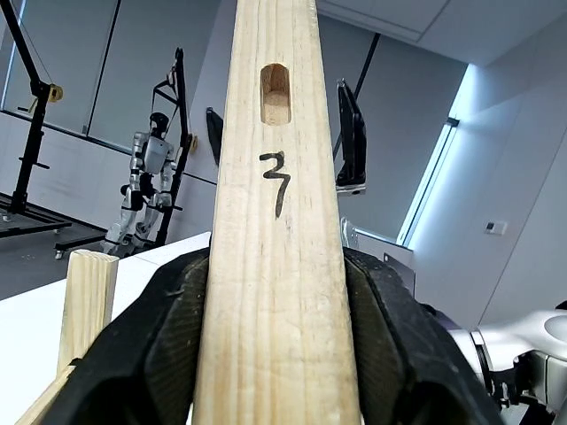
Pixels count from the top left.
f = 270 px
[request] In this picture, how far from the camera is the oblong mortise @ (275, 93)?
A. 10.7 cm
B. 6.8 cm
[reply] A
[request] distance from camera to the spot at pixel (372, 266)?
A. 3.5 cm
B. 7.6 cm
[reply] B
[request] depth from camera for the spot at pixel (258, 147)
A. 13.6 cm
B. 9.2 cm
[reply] B
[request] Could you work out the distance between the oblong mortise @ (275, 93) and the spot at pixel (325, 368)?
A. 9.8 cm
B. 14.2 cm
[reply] A
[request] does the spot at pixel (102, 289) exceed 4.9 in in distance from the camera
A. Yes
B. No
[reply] A
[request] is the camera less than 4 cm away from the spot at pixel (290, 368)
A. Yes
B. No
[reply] B
